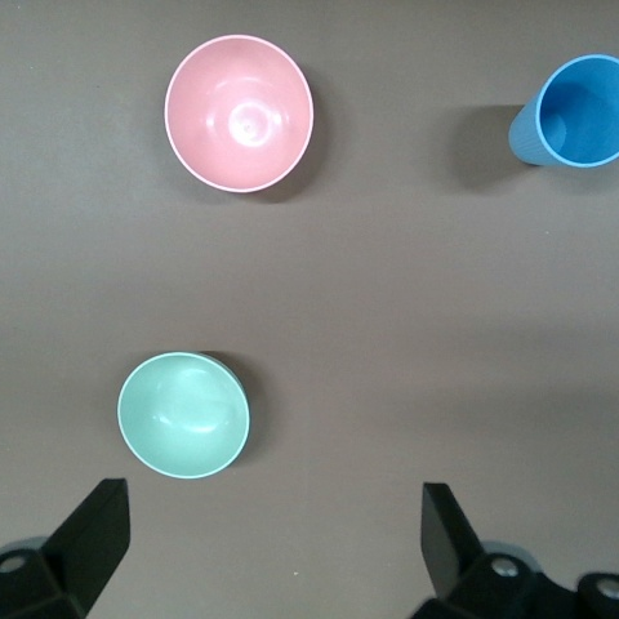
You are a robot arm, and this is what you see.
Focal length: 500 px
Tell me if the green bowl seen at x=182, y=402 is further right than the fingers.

no

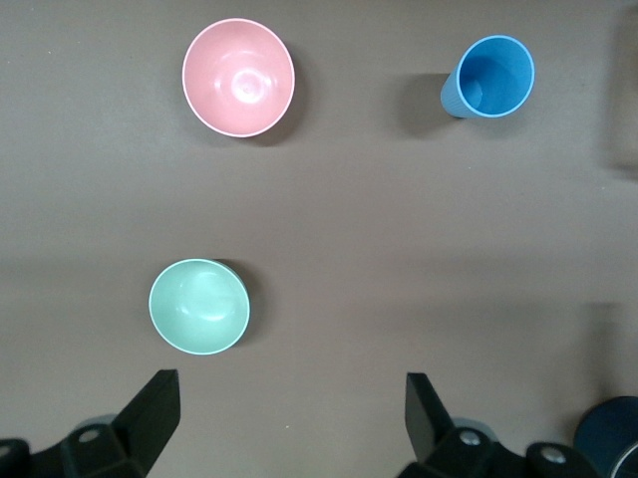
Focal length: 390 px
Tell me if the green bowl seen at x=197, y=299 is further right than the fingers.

no

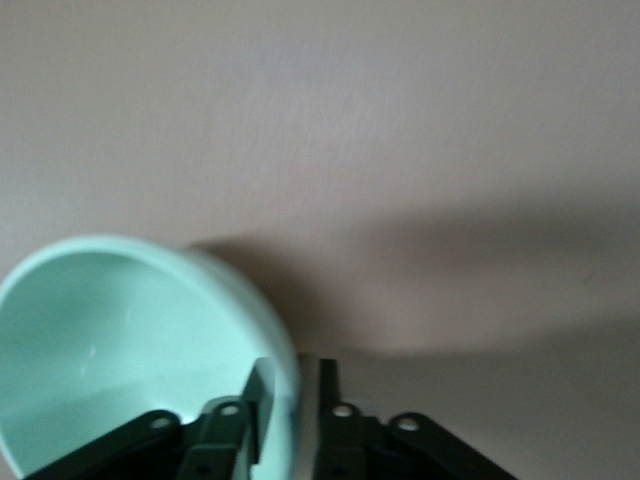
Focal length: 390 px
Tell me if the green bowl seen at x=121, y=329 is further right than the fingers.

no

